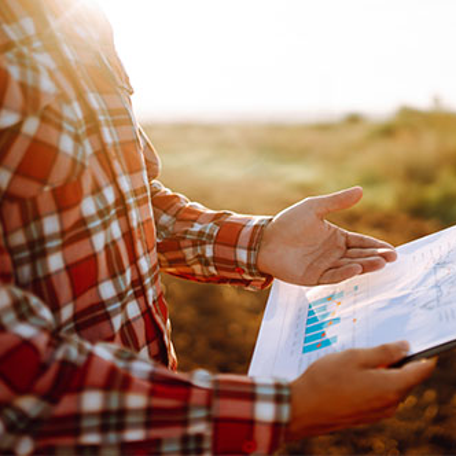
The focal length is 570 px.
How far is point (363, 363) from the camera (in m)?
0.50
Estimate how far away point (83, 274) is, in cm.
50.5
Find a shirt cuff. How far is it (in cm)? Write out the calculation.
Pixel: (241, 250)
Edge pixels: (238, 214), (246, 286)
Size in pixels = sqrt((246 - 238)^2 + (286 - 214)^2) = 72 px
True size ≈ 8.7 cm
Distance = focal length * true size / size in pixels = 570 * 8.7 / 72 = 68.9 cm
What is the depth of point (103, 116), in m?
0.55
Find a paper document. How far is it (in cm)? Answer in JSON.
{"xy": [425, 294], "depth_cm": 60.1}
